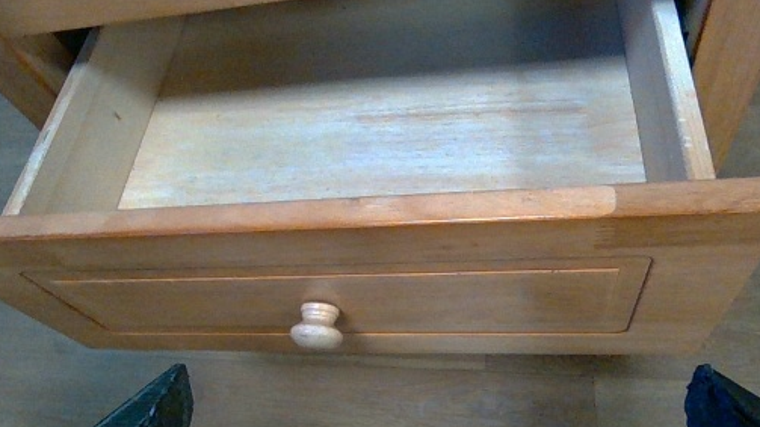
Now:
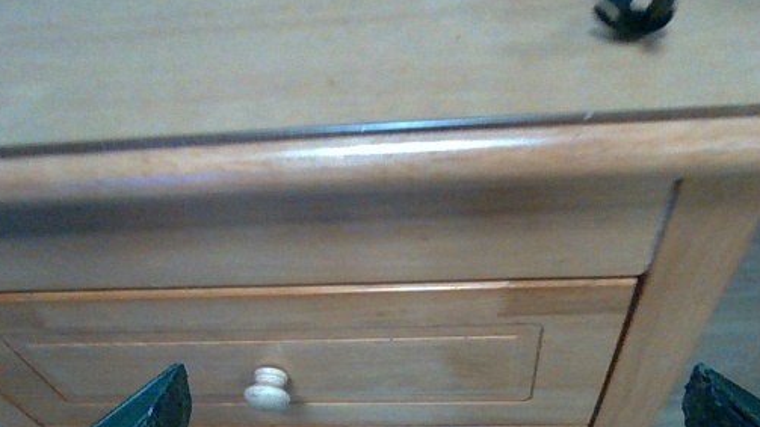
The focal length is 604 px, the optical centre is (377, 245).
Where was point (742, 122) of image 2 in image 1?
out of view
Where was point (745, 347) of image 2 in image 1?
out of view
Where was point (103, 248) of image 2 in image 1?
out of view
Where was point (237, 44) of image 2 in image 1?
out of view
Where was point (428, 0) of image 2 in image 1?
out of view
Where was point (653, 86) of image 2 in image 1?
out of view
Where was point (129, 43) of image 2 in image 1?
out of view
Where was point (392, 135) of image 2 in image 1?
out of view
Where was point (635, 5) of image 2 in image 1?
out of view
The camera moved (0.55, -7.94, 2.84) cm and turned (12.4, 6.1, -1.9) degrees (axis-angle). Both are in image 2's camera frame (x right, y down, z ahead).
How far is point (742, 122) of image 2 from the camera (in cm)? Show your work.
In image 1: out of view, so can't triangulate
Depth by eye ≈ 19.4 cm
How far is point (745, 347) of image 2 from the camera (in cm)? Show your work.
In image 1: out of view, so can't triangulate
Depth by eye ≈ 68.9 cm
